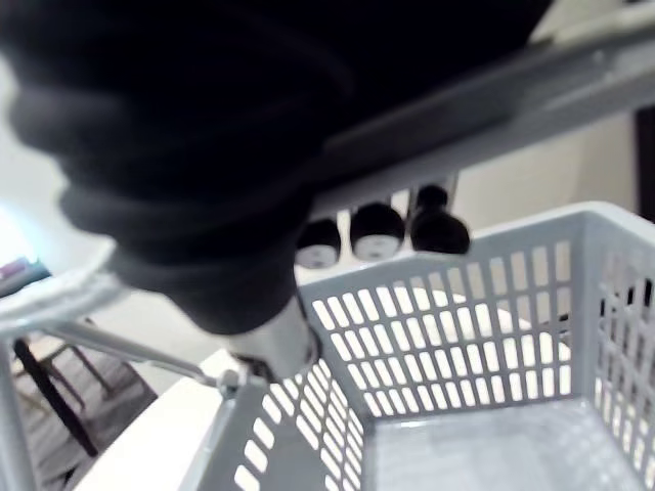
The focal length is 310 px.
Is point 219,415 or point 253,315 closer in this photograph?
point 253,315

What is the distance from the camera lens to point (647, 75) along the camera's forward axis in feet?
0.15

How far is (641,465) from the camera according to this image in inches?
7.77

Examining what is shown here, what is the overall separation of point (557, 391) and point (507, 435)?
0.202ft

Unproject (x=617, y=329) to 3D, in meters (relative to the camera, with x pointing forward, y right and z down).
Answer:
(0.204, 0.200, 0.048)

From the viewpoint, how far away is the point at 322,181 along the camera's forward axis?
0.209 ft

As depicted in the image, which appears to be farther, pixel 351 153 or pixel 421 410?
pixel 421 410

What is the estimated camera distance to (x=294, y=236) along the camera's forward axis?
0.07 metres

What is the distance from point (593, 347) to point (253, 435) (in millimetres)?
267

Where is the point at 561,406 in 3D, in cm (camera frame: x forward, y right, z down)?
(27.2, 21.4, 13.2)

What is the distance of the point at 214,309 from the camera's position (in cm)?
7.9

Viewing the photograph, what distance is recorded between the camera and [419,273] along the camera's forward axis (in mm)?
248

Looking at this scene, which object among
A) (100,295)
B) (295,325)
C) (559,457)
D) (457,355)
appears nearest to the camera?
(100,295)

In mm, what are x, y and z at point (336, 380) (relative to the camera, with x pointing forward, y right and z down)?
(302, 17, 120)

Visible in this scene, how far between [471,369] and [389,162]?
280 millimetres

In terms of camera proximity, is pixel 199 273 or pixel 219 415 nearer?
pixel 199 273

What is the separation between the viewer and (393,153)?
0.06 meters

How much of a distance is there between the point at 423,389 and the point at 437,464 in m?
0.07

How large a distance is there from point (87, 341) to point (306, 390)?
0.20 m

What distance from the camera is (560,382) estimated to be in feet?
0.89

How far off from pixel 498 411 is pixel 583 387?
0.07 m

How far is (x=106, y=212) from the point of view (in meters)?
0.06

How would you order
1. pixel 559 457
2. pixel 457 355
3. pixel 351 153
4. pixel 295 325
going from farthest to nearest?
pixel 457 355 → pixel 559 457 → pixel 295 325 → pixel 351 153
